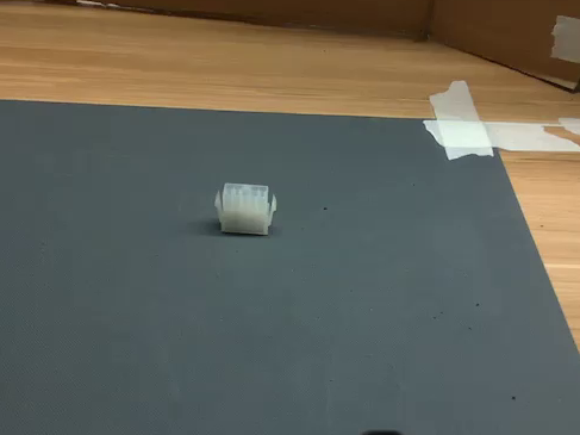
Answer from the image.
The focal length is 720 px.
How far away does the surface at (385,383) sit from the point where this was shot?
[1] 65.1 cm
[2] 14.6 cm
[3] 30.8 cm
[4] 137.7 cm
3

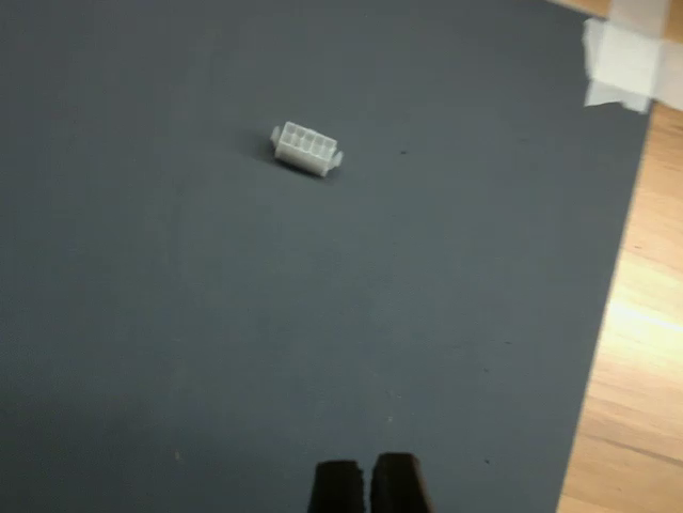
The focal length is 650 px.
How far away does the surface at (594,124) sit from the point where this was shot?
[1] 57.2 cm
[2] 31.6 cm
2

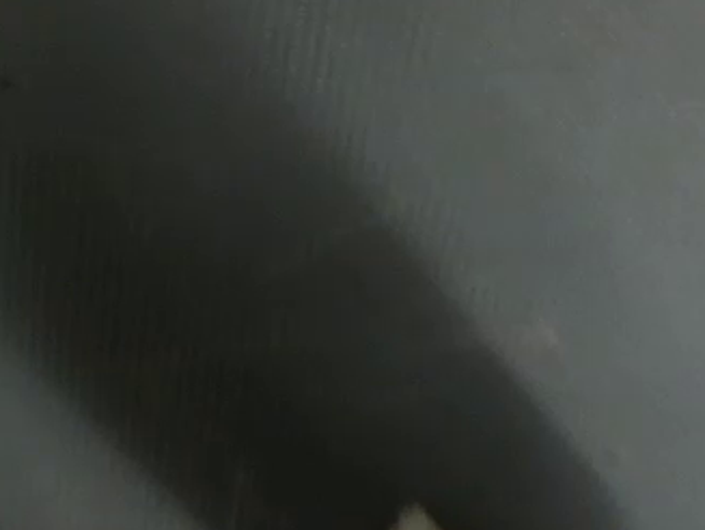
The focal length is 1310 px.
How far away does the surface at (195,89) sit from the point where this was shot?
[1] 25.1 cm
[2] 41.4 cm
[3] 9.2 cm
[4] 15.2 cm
3

